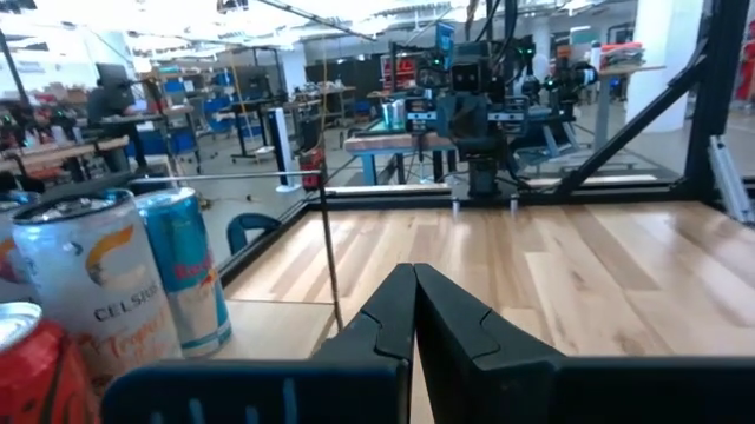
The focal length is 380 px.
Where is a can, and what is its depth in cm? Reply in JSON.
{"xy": [169, 206], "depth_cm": 28.4}
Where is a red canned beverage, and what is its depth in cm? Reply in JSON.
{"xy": [45, 389], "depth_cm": 15.5}
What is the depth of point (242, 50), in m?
4.669
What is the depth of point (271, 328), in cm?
35.2
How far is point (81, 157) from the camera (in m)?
3.371
